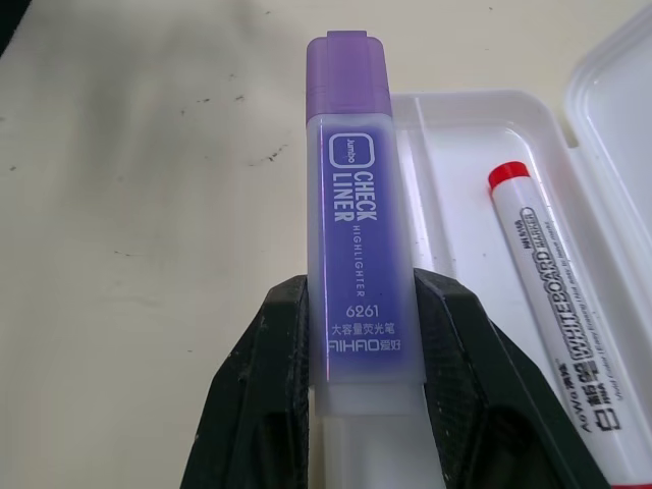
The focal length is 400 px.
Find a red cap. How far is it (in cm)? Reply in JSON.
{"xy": [508, 175], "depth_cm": 15.1}
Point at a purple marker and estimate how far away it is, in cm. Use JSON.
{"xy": [357, 233], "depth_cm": 9.2}
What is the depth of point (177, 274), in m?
0.152
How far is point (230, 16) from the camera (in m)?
0.230
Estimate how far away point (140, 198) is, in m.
0.169
